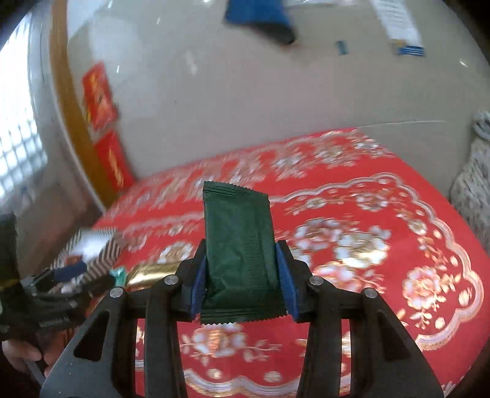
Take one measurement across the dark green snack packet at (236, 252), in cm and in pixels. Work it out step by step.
Real size ≈ 4.0 cm
Edge pixels: (206, 252), (275, 252)
Apparent size = 275 − 206 = 69 px
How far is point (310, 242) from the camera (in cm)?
20.5
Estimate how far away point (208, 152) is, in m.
0.60
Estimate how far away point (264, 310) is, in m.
0.09
